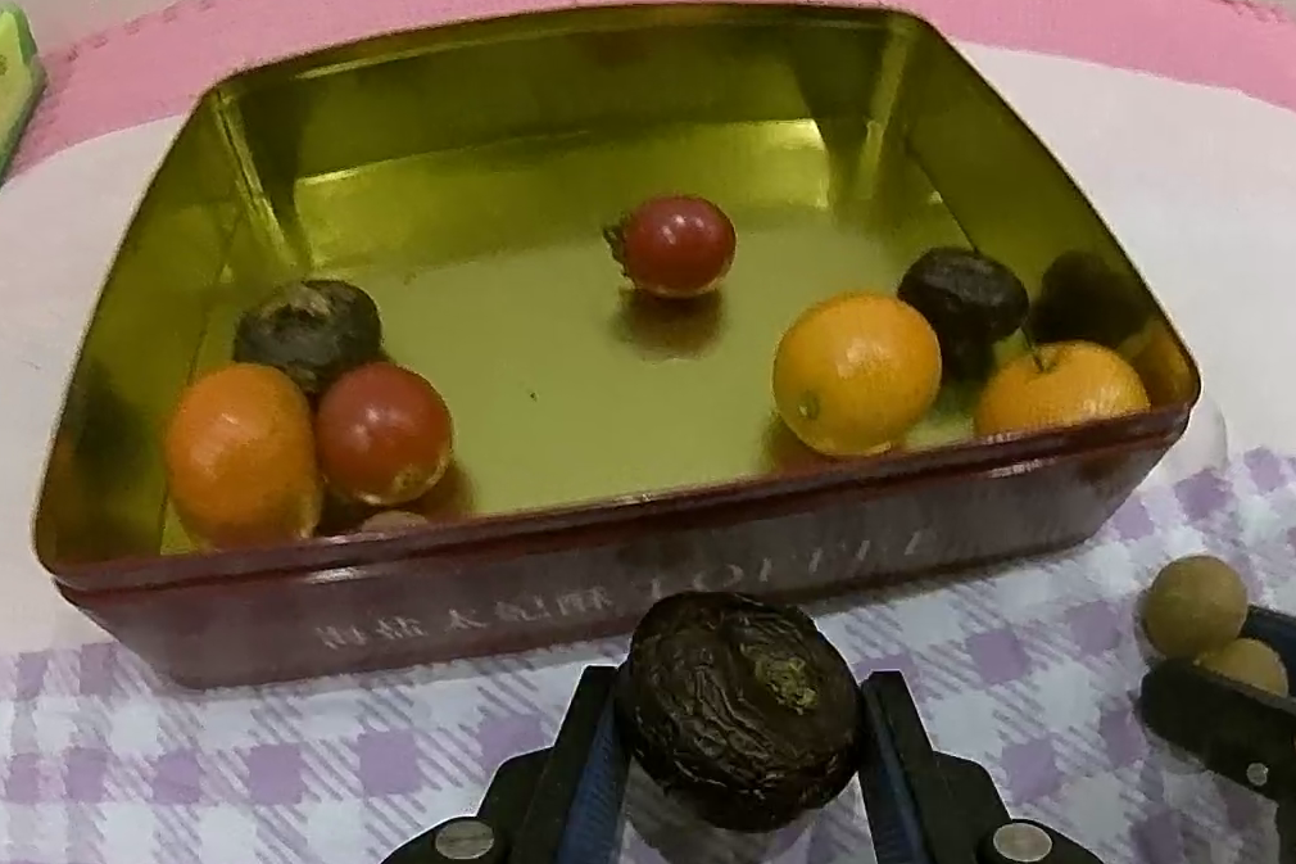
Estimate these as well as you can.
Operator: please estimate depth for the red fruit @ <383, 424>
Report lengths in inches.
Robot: 5.9 inches from the camera.
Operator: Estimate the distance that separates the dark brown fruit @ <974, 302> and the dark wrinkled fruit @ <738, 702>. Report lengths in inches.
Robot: About 5.0 inches apart.
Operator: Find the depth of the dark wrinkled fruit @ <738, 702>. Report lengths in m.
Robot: Around 0.102 meters.
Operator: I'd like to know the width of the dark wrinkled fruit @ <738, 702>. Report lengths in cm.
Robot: Maybe 3.3 centimeters.
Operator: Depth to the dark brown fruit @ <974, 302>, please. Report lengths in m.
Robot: 0.187 meters or so.
